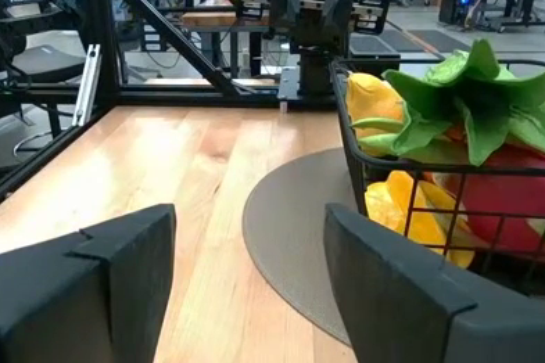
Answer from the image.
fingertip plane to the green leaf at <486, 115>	0.149 m
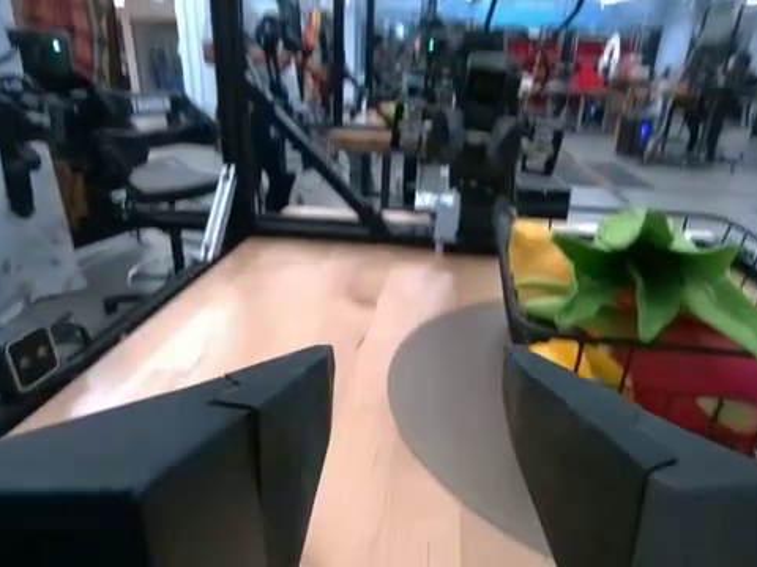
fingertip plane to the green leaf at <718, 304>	0.145 m
